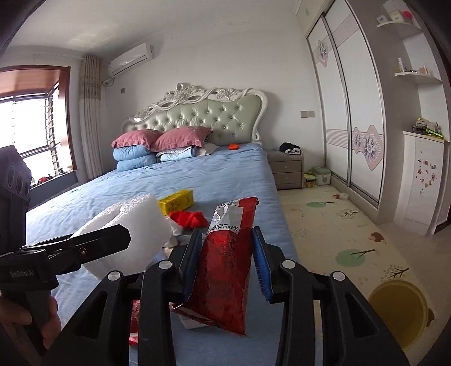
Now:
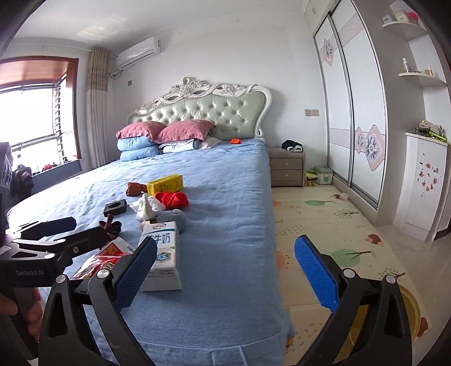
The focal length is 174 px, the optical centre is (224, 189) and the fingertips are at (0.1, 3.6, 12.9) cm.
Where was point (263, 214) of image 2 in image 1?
[285, 229]
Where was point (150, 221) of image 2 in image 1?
[173, 248]
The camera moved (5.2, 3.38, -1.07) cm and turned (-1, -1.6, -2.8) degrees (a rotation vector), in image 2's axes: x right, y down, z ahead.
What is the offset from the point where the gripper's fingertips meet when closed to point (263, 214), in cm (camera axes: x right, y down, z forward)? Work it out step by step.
In image 1: (285, 229)
Lens distortion: too large to triangulate
Depth ≈ 36.7 cm
Right of the camera ≈ 8.5 cm
Down from the camera ≈ 5.3 cm
Offset = (right, down, depth) − fingertips = (8.5, 5.3, 36.7) − (0.1, 3.6, 12.9) = (8.4, 1.7, 23.8) cm
Would the fingertips close on that exact spot? no
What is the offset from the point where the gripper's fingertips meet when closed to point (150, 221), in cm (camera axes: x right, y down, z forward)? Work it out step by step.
In image 1: (173, 248)
Lens distortion: too large to triangulate
Depth ≈ 28.8 cm
Right of the camera ≈ -13.4 cm
Down from the camera ≈ 5.7 cm
Offset = (right, down, depth) − fingertips = (-13.4, 5.7, 28.8) − (0.1, 3.6, 12.9) = (-13.5, 2.1, 15.9) cm
Would the fingertips close on that exact spot? no
